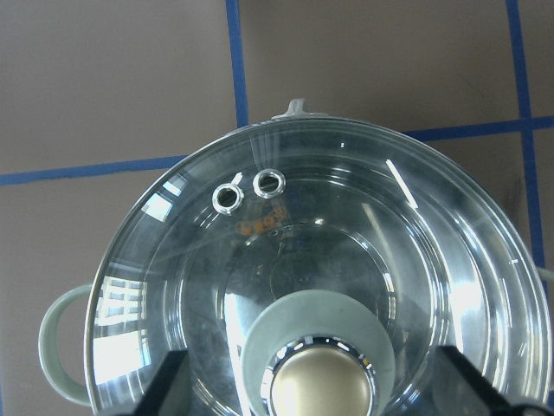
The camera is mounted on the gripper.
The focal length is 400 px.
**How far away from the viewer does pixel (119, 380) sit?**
About 8.7 inches.

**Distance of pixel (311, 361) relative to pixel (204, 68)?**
About 11.0 inches.

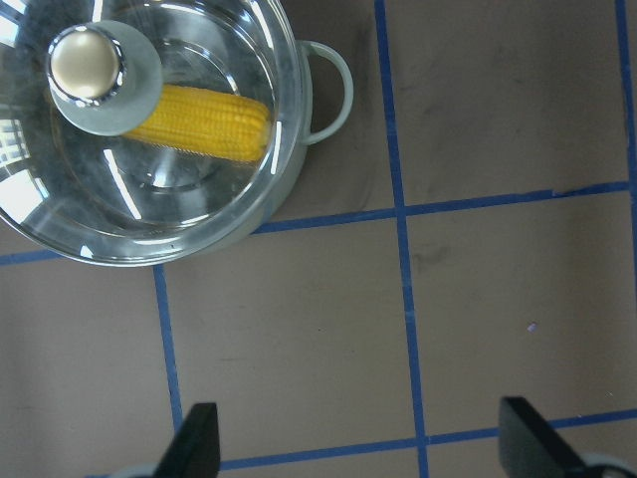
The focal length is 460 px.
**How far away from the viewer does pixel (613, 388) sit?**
About 18.3 inches.

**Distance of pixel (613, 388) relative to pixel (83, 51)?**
About 21.2 inches.

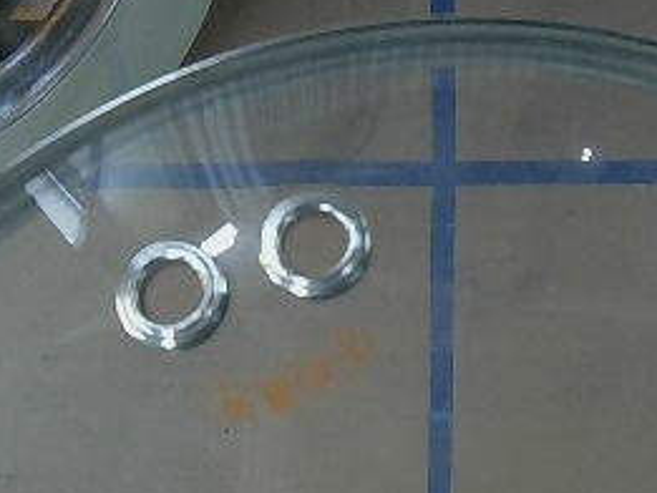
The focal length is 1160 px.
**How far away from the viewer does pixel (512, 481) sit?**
About 19.0 inches.

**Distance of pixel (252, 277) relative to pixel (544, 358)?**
About 10.0 inches.

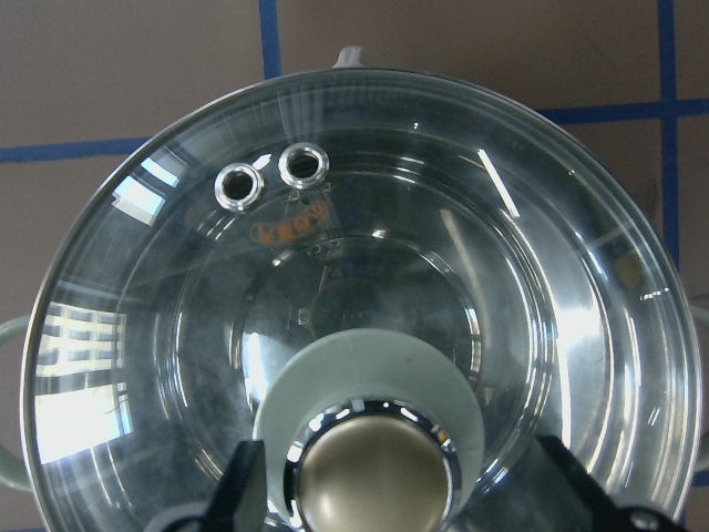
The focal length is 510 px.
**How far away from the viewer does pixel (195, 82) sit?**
About 12.0 inches.

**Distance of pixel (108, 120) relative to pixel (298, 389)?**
About 9.3 inches.

